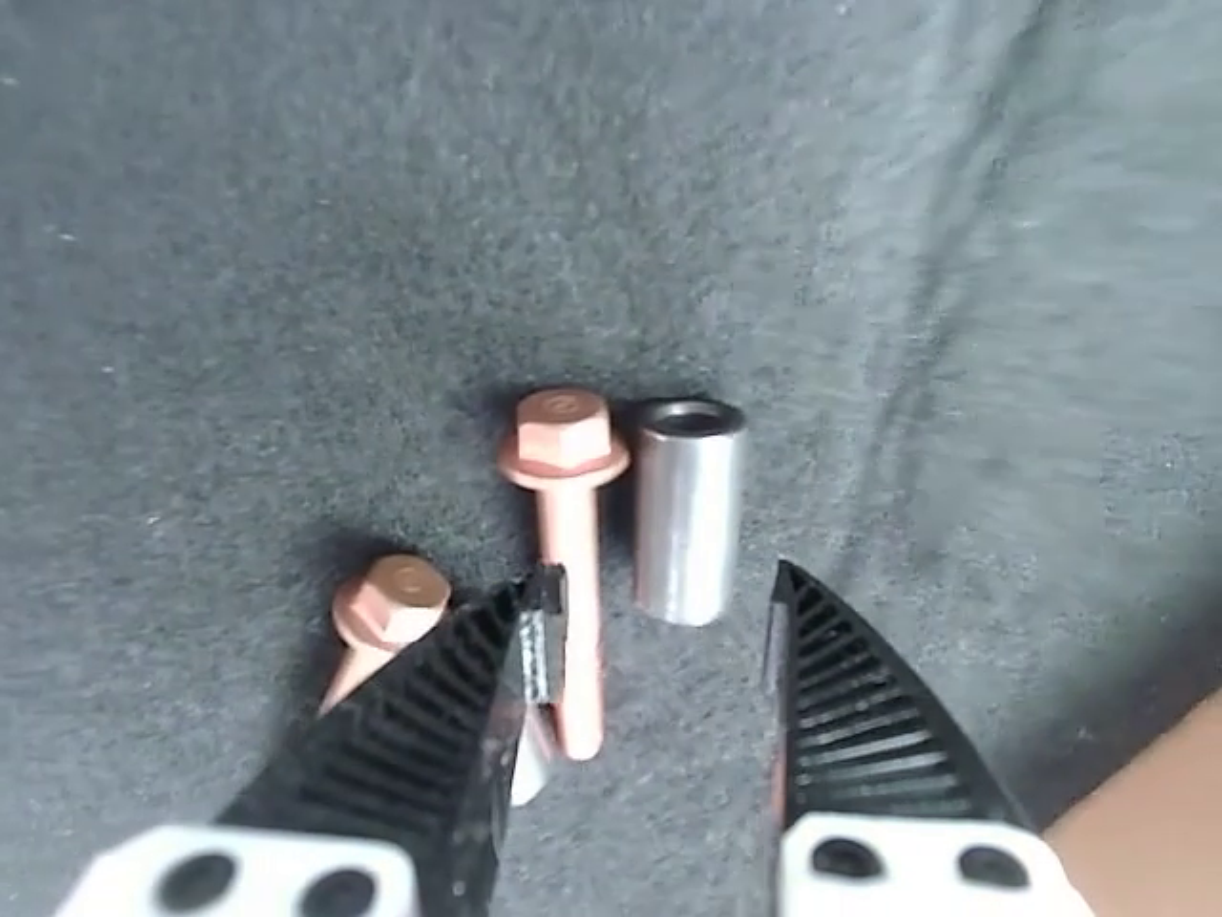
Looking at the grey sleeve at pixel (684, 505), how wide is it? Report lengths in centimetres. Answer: Looks like 1.7 centimetres.
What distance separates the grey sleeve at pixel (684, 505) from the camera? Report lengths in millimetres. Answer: The depth is 138 millimetres.
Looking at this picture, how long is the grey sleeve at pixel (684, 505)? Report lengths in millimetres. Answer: I'd say 39 millimetres.
